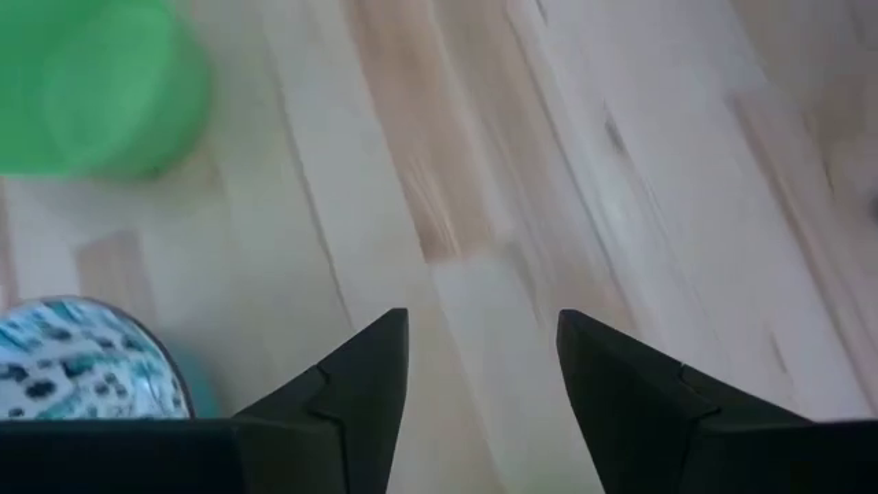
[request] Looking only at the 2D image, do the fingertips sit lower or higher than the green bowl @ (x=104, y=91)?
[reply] Lower.
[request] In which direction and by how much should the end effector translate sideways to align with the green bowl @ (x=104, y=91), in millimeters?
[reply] 194mm left.
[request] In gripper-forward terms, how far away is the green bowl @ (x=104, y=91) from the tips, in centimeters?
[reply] About 15.8cm.
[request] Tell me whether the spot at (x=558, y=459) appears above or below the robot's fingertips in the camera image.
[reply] Below.
